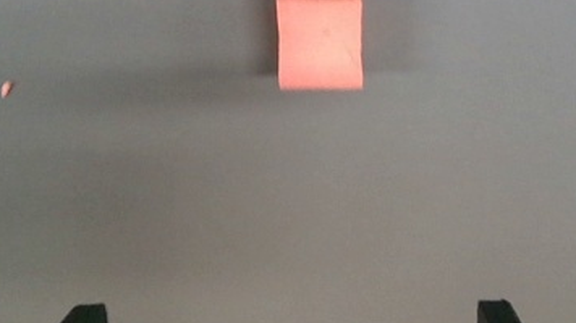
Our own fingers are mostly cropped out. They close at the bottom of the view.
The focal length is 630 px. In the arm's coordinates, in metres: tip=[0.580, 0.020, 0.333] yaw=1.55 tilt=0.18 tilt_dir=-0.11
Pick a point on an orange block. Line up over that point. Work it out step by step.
Orange block: pixel (319, 16)
Where the gripper would land: (321, 53)
Gap right in the picture ≈ -0.001 m
Gap up in the picture ≈ 0.026 m
Picture right, in the arm's axes = (cos(yaw), sin(yaw)) = (cos(1.55), sin(1.55)) = (0.021, 1.000)
Picture up, in the arm's axes = (-sin(yaw), cos(yaw)) = (-1.000, 0.021)
Move = gap right · picture right + gap up · picture up = -0.001 · (0.021, 1.000) + 0.026 · (-1.000, 0.021) = (-0.026, 0.000) m
Goal = tip + move = (0.580, 0.020) + (-0.026, 0.000) = (0.554, 0.020) m
Distance to move = √((-0.026)² + 0.000²) = 0.026 m
Already lined up (within 0.02 m)? 0.026 ≥ 0.02, so no
